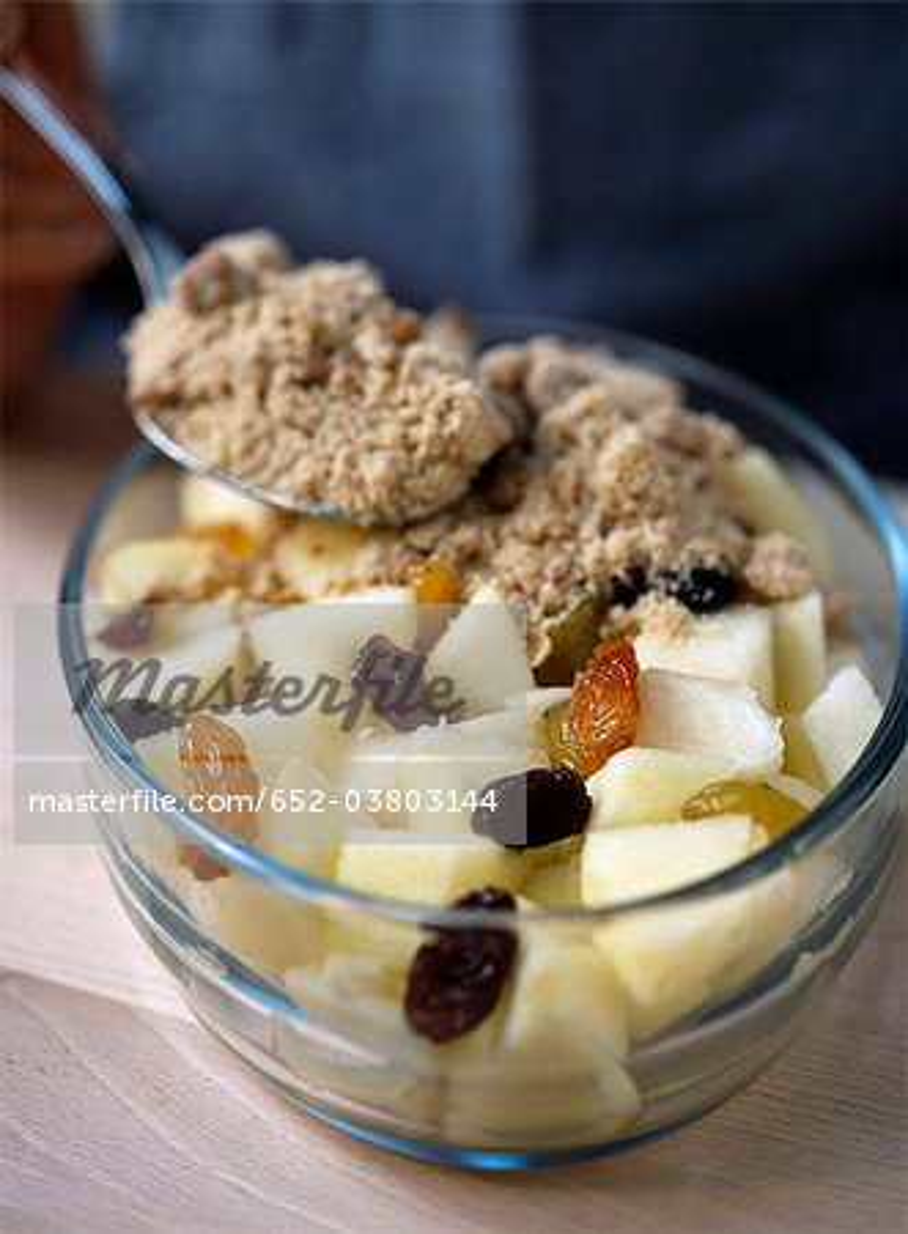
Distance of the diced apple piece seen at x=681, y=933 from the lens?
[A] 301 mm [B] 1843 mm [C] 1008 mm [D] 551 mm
[A]
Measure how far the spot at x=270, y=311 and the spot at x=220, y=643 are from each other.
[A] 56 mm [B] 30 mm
[A]
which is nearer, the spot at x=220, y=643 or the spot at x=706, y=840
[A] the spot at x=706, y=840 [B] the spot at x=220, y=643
[A]
